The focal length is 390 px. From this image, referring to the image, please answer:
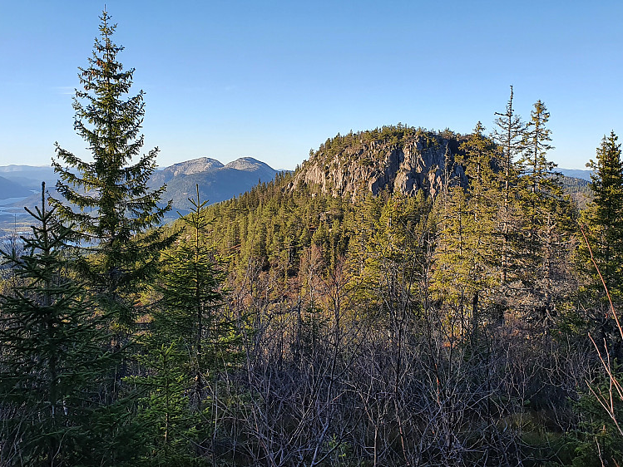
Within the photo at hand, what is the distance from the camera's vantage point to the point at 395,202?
98.2 ft

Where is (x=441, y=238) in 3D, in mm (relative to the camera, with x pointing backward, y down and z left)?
(-21716, 270, -7518)

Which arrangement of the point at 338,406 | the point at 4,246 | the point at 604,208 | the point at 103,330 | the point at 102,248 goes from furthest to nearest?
1. the point at 604,208
2. the point at 102,248
3. the point at 4,246
4. the point at 103,330
5. the point at 338,406

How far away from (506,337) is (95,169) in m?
14.3

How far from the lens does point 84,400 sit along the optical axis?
5517 mm

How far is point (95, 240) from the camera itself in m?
12.9

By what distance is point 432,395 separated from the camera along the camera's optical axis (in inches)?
185

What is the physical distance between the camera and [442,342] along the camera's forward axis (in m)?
5.73

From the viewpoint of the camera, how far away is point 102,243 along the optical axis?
12.8m

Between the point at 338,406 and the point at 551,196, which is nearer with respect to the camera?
the point at 338,406

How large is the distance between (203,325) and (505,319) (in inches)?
550

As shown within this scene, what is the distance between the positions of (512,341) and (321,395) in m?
10.4

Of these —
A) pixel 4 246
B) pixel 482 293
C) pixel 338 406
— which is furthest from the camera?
pixel 482 293

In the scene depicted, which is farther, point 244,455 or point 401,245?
point 401,245

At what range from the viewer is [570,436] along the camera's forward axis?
23.9 ft

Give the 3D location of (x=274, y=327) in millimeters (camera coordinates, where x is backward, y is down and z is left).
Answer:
(-8334, 1995, 755)

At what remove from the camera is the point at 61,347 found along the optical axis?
225 inches

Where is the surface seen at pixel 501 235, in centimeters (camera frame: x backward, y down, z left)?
(-1788, 11, -922)

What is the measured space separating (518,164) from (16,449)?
2041 cm

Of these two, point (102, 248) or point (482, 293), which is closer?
point (102, 248)

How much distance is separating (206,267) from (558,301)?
15.1m

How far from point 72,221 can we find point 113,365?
7.48m

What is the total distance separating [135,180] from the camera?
13.3 metres
